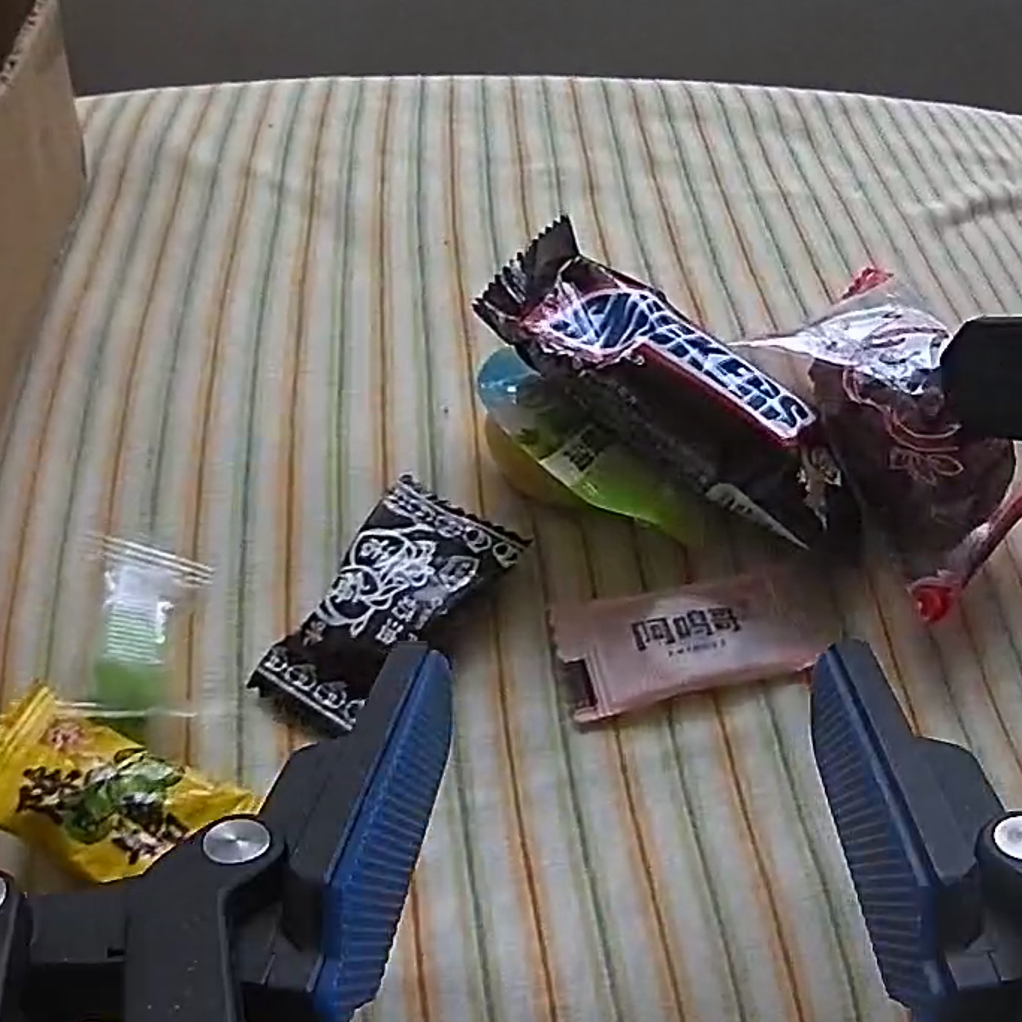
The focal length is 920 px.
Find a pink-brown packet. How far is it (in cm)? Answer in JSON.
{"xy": [695, 638], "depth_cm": 16.1}
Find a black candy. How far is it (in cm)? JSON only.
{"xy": [389, 601], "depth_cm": 14.8}
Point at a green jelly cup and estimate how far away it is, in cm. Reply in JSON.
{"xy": [575, 459], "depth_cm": 16.1}
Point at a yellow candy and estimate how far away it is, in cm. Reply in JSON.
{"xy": [105, 788], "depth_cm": 11.2}
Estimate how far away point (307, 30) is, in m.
0.63
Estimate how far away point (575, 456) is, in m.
0.16
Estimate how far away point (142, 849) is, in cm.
10.9
